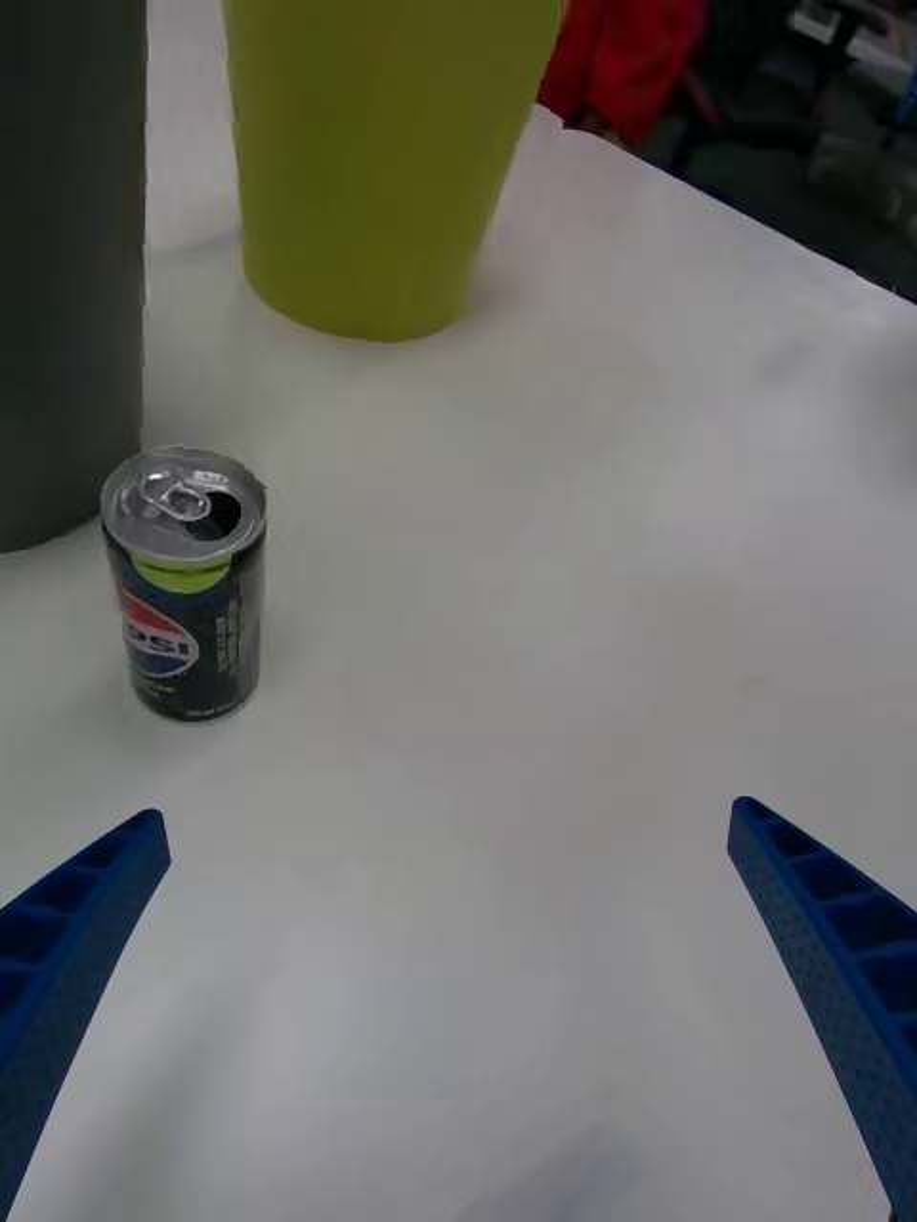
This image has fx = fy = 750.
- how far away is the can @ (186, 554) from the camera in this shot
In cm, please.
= 23.5
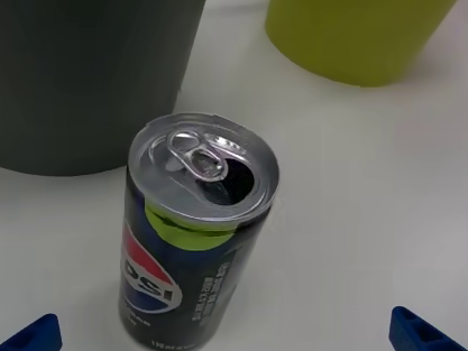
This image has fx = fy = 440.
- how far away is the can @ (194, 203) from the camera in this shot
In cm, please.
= 13.9
